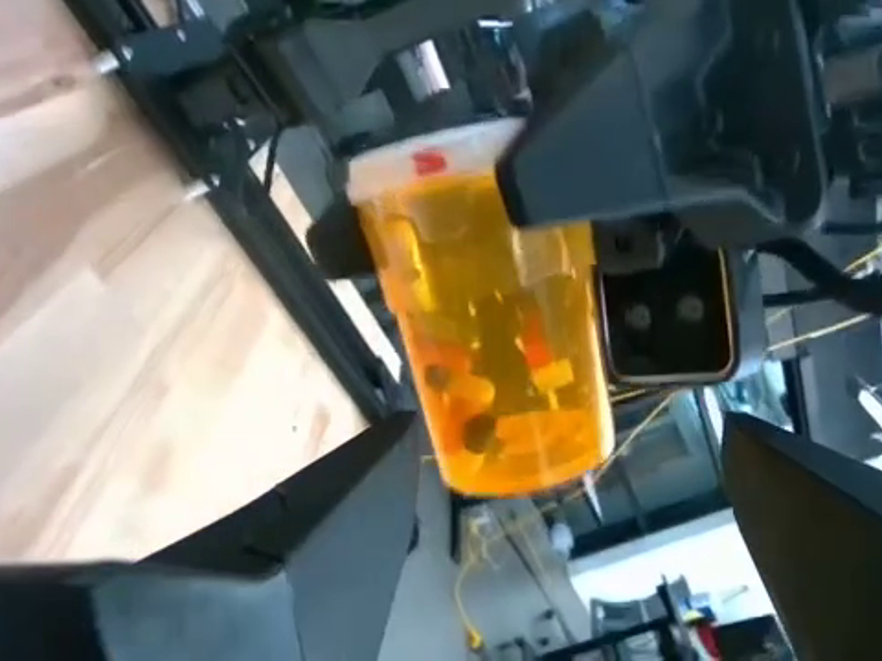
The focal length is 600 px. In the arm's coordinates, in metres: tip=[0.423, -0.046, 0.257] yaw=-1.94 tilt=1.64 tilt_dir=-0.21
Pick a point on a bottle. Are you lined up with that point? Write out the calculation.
Bottle: at (497, 349)
Going straight down, the gripper lands: left of the image
Gap right in the image ≈ -0.019 m (measured parallel to the ground, though from here the point appears right of the landing spot)
Gap up in the image ≈ 0.008 m
Image right, in the arm's axes = (cos(yaw), sin(yaw)) = (cos(-1.94), sin(-1.94)) = (-0.361, -0.933)
Image up, in the arm's axes = (-sin(yaw), cos(yaw)) = (0.933, -0.361)
Move = gap right * image right + gap up * image up = -0.019 * (-0.361, -0.933) + 0.008 * (0.933, -0.361) = (0.014, 0.015) m
New position = tip + move = (0.423, -0.046) + (0.014, 0.015) = (0.437, -0.031) m
Distance to move = sqrt(0.014^2 + 0.015^2) = 0.021 m
Lined up (within 0.02 m)? 0.021 >= 0.02, so no
